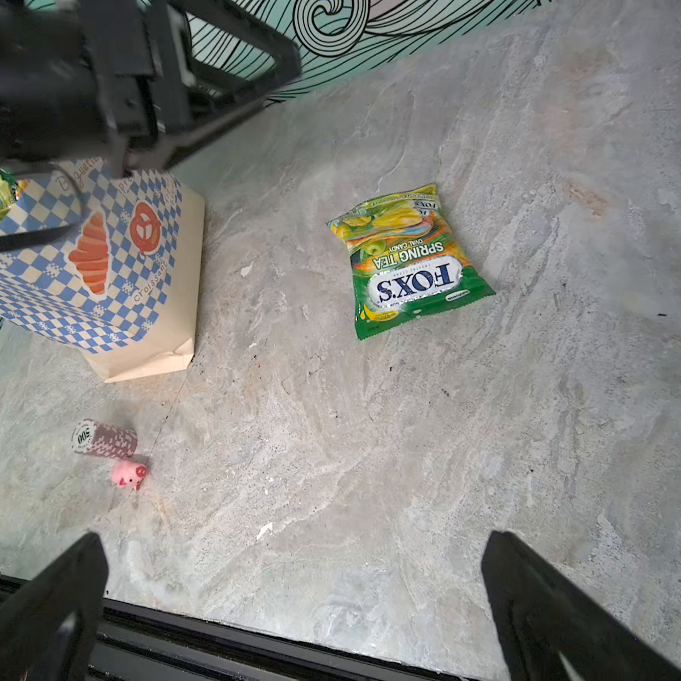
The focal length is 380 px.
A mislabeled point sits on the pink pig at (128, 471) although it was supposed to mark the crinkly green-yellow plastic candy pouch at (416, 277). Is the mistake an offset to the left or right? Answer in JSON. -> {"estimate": "left"}
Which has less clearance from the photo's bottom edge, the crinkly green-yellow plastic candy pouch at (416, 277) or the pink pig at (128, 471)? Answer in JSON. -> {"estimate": "the pink pig"}
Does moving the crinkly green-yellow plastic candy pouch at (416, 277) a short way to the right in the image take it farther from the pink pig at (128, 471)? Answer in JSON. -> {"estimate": "yes"}
